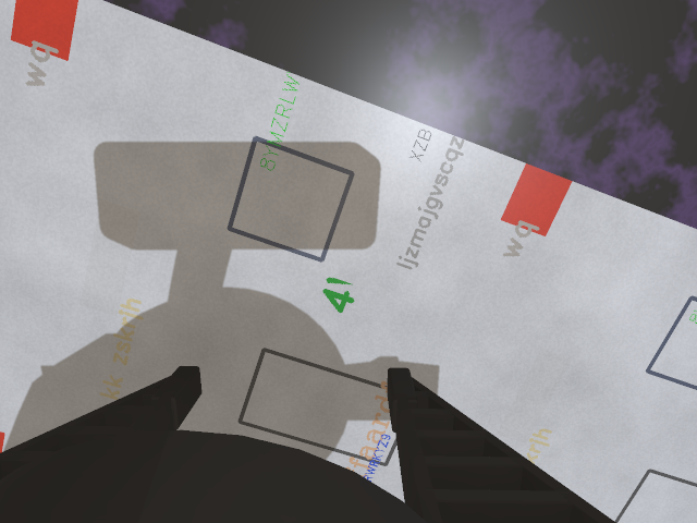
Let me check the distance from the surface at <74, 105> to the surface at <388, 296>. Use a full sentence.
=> A string stretched from the surface at <74, 105> to the surface at <388, 296> would measure 10.4 cm.
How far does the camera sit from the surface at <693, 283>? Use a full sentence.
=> From where the picture was taken, the surface at <693, 283> is about 12.5 cm away.
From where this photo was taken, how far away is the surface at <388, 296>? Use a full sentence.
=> In this image, the depth of the surface at <388, 296> is roughly 12.5 cm.
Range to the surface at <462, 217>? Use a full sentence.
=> The z-distance from the camera to the surface at <462, 217> is 11.9 cm.
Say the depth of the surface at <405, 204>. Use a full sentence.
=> Measured from the camera, the surface at <405, 204> is 11.8 cm away.
